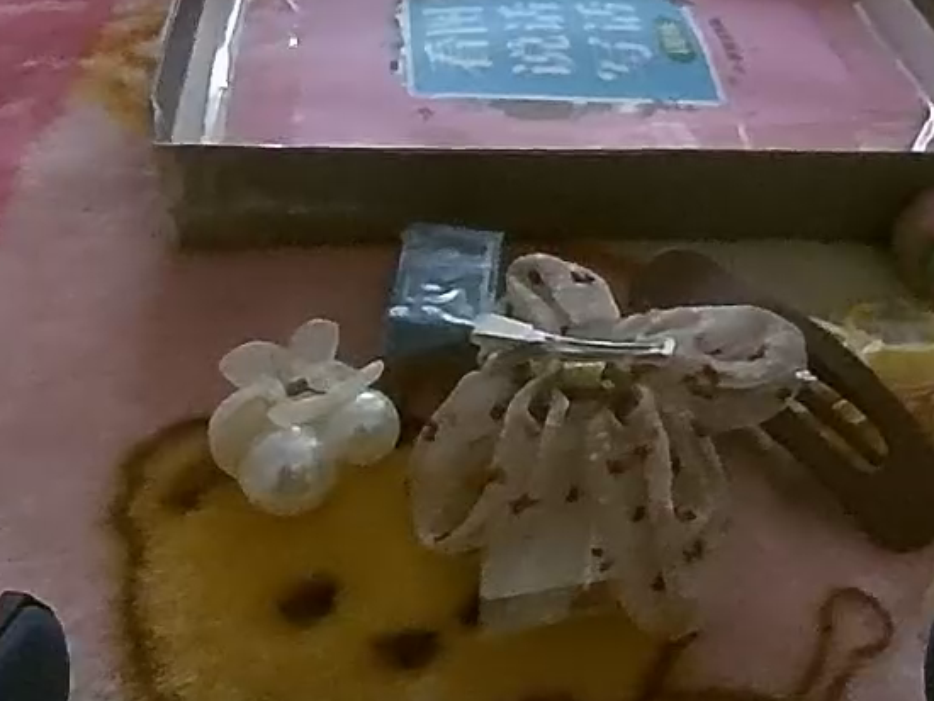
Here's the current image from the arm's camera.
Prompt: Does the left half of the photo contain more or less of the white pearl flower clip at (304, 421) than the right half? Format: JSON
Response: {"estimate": "more"}

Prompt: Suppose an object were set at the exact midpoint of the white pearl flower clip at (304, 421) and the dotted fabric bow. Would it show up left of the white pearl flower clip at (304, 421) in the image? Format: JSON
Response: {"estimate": "no"}

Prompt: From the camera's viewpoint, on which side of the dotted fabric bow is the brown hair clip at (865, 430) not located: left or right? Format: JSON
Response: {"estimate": "left"}

